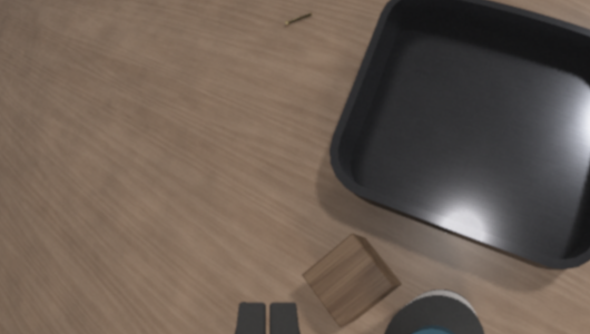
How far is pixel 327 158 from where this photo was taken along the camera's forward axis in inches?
12.39

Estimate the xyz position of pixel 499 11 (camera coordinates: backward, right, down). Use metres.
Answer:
(-0.256, 0.146, -0.111)

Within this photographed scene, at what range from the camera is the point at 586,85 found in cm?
24.8

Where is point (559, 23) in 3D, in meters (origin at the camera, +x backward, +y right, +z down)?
(-0.234, 0.184, -0.100)

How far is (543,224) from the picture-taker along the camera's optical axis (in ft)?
0.79

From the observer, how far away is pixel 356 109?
286 mm

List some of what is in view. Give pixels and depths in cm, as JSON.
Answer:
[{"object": "cube", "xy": [351, 280], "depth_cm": 24.4}, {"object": "bolt", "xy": [298, 18], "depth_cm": 35.4}, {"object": "tray", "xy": [490, 126], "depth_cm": 27.1}]

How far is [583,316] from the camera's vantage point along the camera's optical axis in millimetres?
217

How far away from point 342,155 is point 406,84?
0.08 meters

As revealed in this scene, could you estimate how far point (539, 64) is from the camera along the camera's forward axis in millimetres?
265

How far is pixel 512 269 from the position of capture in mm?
245

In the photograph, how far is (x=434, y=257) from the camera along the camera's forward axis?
26.8cm
